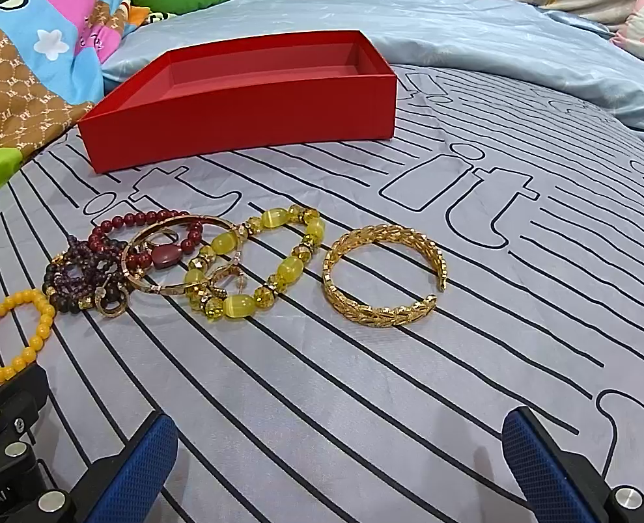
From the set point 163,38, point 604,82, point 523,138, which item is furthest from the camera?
point 163,38

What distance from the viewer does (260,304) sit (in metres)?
0.173

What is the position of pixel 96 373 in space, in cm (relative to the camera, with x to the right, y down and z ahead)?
(-9.9, 4.6, 15.1)

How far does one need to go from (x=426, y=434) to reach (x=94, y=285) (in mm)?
172

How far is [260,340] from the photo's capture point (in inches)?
6.36

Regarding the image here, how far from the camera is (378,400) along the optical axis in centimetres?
13.8

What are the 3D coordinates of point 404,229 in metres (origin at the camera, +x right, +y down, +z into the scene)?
(0.042, -0.016, 0.204)

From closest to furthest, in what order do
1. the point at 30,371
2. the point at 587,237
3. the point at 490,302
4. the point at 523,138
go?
the point at 30,371 → the point at 490,302 → the point at 587,237 → the point at 523,138

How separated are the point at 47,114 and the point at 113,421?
460 mm

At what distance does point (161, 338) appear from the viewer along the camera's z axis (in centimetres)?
16.5

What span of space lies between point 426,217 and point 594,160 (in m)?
0.187

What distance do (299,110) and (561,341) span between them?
216 mm

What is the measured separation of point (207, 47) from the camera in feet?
1.429

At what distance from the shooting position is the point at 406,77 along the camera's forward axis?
0.416 meters

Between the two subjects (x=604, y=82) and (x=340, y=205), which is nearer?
(x=340, y=205)

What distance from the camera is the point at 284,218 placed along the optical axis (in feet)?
0.715

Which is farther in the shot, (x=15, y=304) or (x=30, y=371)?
(x=15, y=304)

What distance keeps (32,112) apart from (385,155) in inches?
17.66

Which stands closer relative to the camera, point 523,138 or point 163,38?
point 523,138

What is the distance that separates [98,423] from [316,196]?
0.167 meters

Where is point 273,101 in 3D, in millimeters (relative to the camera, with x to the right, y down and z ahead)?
(-34, -110, 262)

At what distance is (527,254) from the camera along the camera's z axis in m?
0.191

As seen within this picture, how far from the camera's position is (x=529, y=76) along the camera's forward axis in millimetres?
434
